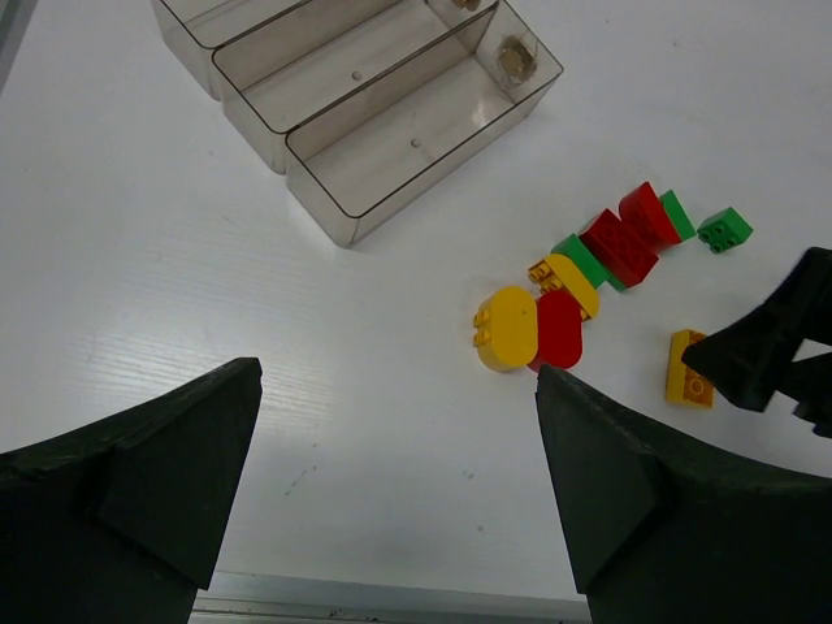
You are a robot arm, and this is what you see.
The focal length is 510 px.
Hit the green brick near [726, 230] from its left side, as seen in the image: would it move toward the picture's middle? no
If a person has spotted the yellow lego near [507, 317], is looking rightward in the picture the right advice for finding the green brick near [726, 230]? yes
To set a sponge in the same half of the image as the red lego near [628, 259], should the robot put it in the right or left half? right
